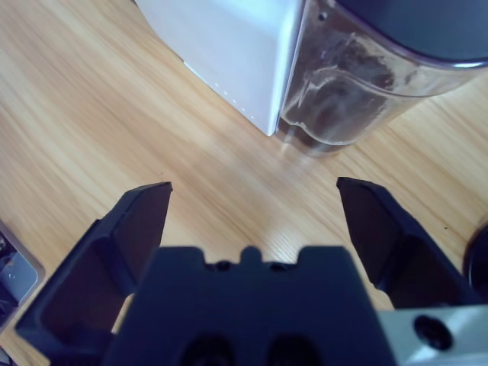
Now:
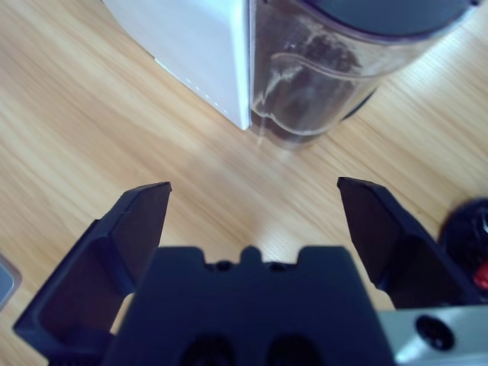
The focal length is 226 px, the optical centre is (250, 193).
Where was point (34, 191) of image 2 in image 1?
[61, 187]
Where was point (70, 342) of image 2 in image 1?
on the gripper
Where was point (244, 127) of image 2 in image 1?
[269, 133]
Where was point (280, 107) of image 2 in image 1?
[311, 118]
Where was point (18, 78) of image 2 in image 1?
[48, 75]
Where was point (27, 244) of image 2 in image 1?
[52, 239]
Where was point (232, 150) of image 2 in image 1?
[257, 156]
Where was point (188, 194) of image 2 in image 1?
[211, 198]
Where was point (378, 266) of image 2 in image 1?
on the gripper
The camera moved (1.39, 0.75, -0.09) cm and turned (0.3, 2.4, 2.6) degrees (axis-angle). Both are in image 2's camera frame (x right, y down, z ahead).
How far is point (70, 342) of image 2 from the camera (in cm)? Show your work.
Same point in image 1: it moves with the camera, so can't triangulate
Estimated depth ≈ 5.4 cm
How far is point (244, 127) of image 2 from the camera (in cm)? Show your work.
Same point in image 1: (269, 133)
Lens distortion: small
Without the rotation = (269, 133) rotated by (-0.3, -2.4, -2.6) degrees = (257, 134)
Parallax in x = 257 - 244 = 13 px
Pixels from centre = 257 - 250 = 7 px
Depth = (focal length × move right - pixels from centre × move ahead) / parallax = (226 × 1.39 - 7 × (-0.09)) / 13 = (314.14 - (-0.63)) / 13 = 314.77 / 13 = 24.2 cm
